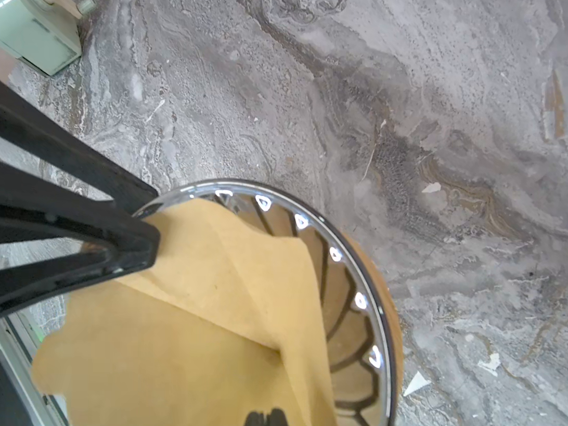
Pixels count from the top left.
Which one is more in the foreground, the spot at pixel (421,410) or the spot at pixel (124,114)? The spot at pixel (421,410)
Nearer to camera: the spot at pixel (443,201), or the spot at pixel (195,11)? The spot at pixel (443,201)
Give me the depth of the spot at pixel (501,179). A rough figure will do. 26 cm
Is the camera closer to the spot at pixel (355,15) than to the spot at pixel (530,384)? (Y/N) N
